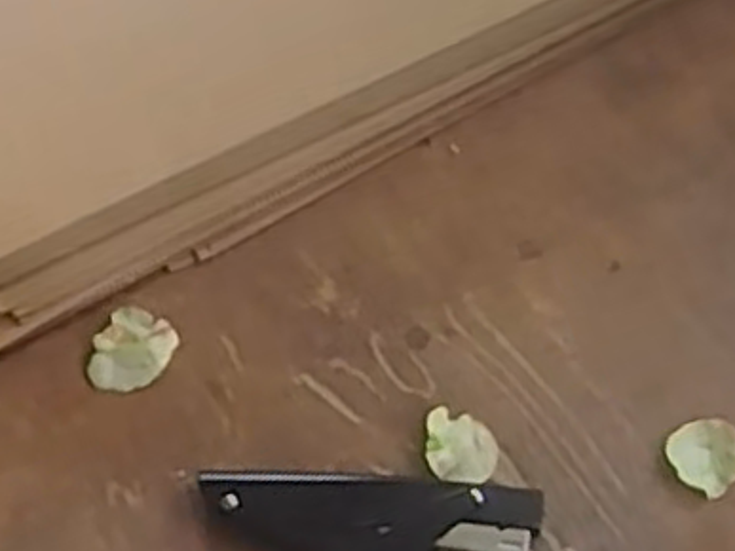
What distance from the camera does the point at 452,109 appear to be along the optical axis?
2.042ft

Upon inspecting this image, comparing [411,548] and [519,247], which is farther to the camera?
[519,247]

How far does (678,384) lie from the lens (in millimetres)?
570

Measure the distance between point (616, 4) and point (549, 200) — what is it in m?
0.111

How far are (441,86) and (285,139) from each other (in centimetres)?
8.6

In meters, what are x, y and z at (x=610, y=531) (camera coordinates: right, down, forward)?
(0.111, 0.117, 0.543)

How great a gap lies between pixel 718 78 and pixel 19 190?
361 millimetres

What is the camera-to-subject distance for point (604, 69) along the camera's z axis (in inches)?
25.17

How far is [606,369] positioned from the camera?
0.577 m

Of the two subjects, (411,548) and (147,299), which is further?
(147,299)

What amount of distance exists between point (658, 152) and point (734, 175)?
41 mm

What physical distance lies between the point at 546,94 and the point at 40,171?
260 mm

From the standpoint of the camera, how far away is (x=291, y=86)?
588 mm

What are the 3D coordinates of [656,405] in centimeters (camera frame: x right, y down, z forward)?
(13.8, 6.2, 56.7)

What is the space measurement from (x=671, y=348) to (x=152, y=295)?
25.8 centimetres

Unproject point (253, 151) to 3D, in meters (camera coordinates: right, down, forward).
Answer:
(-0.055, -0.060, 0.581)

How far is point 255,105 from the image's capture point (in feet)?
1.920

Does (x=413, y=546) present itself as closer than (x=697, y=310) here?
Yes

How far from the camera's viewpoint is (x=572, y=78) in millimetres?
638

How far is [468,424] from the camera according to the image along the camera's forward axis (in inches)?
22.39

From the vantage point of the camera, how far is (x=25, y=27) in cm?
61.7
